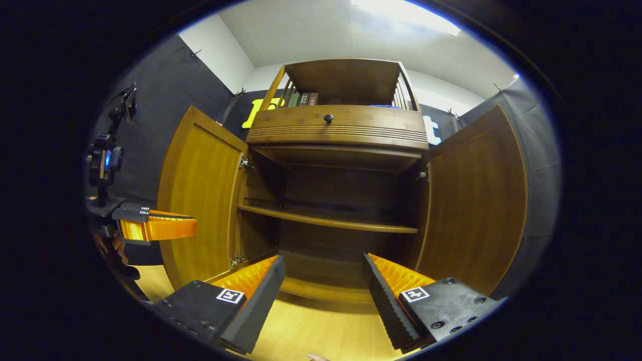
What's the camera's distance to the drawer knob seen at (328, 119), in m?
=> about 0.459 m
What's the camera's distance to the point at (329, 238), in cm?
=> about 83.9 cm
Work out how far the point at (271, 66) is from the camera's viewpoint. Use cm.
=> about 152.6 cm
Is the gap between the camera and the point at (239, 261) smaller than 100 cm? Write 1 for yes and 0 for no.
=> 1
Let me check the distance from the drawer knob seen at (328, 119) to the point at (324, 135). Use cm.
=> about 6.3 cm
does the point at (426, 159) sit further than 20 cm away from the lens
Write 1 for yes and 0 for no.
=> 1
